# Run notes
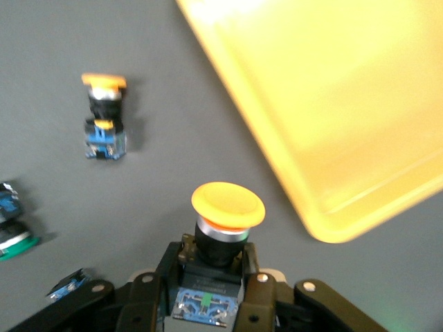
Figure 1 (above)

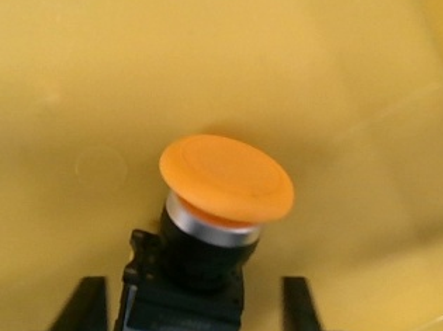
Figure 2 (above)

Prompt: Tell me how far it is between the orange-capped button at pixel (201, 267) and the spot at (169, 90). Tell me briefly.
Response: Somewhere around 53mm.

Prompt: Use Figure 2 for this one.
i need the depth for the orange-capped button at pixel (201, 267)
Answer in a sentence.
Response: It's 155mm away.

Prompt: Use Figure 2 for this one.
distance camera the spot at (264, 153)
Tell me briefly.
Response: Looks like 174mm.

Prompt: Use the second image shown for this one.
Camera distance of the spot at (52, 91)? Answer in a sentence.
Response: It's 162mm away.

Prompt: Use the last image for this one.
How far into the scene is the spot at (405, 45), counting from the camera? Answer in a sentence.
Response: The depth is 163mm.

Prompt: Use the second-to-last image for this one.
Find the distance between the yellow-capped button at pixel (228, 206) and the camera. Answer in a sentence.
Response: It's 138mm away.

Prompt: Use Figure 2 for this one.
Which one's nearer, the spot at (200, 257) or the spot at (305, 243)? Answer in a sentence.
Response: The spot at (200, 257) is closer to the camera.

